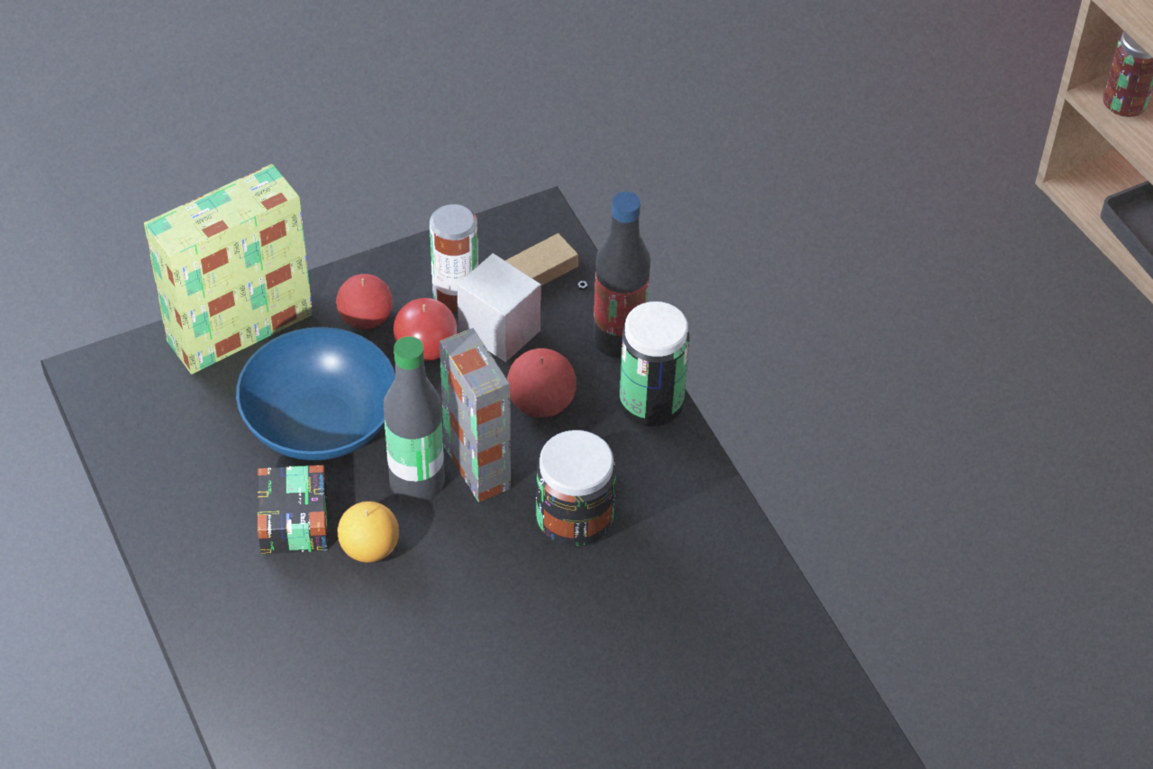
| distance camera to the bowl seen at column 315, row 393 (m) | 2.60 |
| estimated depth of the jar seen at column 654, row 364 (m) | 2.49 |
| range to the surface at column 209, row 381 (m) | 2.61 |
| lens-to-surface at column 207, row 331 distance (m) | 2.58 |
| farther from viewpoint the box seen at column 546, row 259 vs the surface at column 1002, row 456 | surface at column 1002, row 456 |
| the surface at column 123, row 194 depth estimate (m) | 3.86 |
| the surface at column 547, row 398 depth value (m) | 2.54 |
| farther from viewpoint the surface at column 534, row 548 vs the surface at column 460, row 196 | surface at column 460, row 196 |
